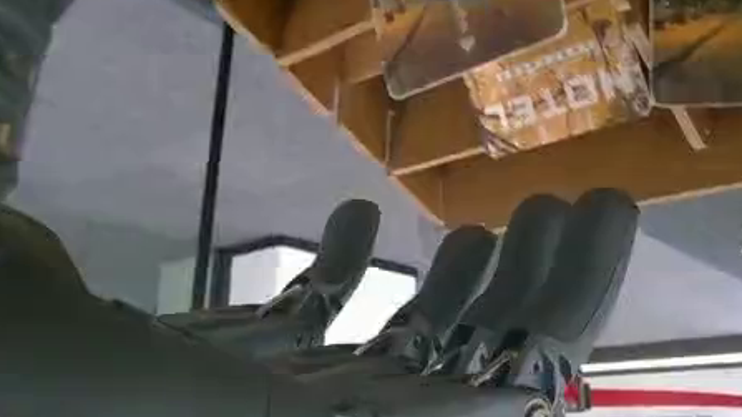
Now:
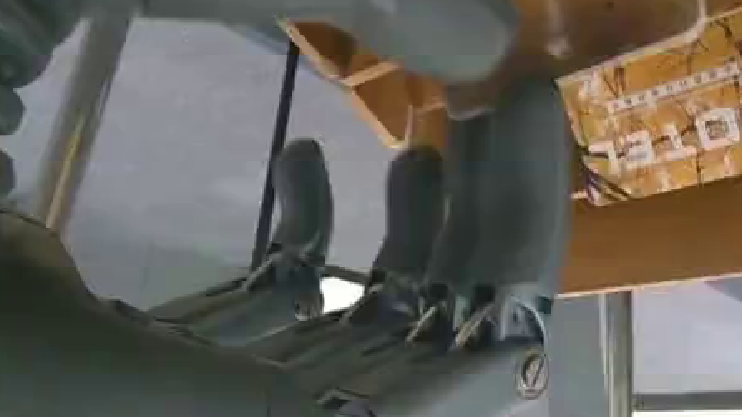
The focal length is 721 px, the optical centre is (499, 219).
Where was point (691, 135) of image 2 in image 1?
[561, 97]
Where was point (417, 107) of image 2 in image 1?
[343, 81]
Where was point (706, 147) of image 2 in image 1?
[573, 106]
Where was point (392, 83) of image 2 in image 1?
[323, 62]
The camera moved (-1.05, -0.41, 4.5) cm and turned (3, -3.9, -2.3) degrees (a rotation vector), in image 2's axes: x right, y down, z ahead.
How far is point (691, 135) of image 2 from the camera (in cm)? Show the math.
Match in image 1: (561, 97)
Lens distortion: small
With the camera's turn undone = (561, 97) rotated by (-3, 3.9, 2.3) degrees = (614, 138)
Shift in x = 614 - 691 = -77 px
Pixels from centre = 614 - 499 = 115 px
Depth = (focal length · move right - pixels from centre · move ahead) / shift = (721 · (-1.05) - 115 · 4.5) / (-77) = (-757.05 - 517.5) / (-77) = -1274.55 / (-77) = 16.6 cm
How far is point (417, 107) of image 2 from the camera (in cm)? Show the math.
Match in image 1: (343, 81)
Lens distortion: small
With the camera's turn undone = (343, 81) rotated by (-3, 3.9, 2.3) degrees = (400, 116)
Shift in x = 400 - 417 = -17 px
Pixels from centre = 400 - 499 = -99 px
Depth = (focal length · move right - pixels from centre · move ahead) / shift = (721 · (-1.05) - (-99) · 4.5) / (-17) = (-757.05 - (-445.5)) / (-17) = -311.55 / (-17) = 18.3 cm
